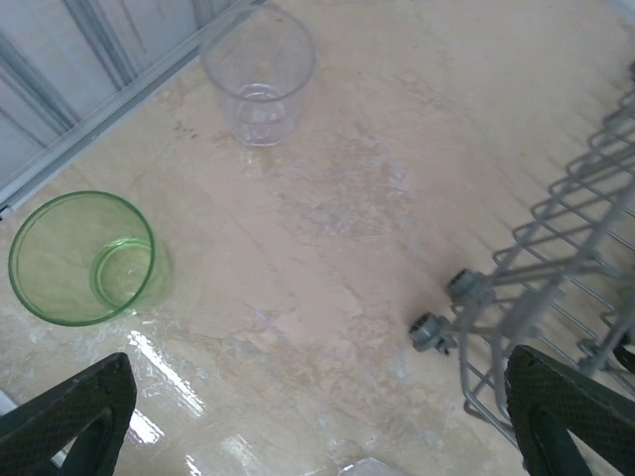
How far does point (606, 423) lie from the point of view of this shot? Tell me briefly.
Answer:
Point (606, 423) lies at roughly 2.5 in from the camera.
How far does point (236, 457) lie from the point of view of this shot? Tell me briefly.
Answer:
Point (236, 457) lies at roughly 11.8 in from the camera.
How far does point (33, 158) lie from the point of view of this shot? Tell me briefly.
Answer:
Point (33, 158) lies at roughly 14.8 in from the camera.
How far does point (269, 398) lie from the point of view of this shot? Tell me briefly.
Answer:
Point (269, 398) lies at roughly 12.3 in from the camera.
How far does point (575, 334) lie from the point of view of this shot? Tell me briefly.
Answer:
Point (575, 334) lies at roughly 13.8 in from the camera.
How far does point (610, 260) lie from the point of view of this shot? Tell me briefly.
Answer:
Point (610, 260) lies at roughly 14.7 in from the camera.
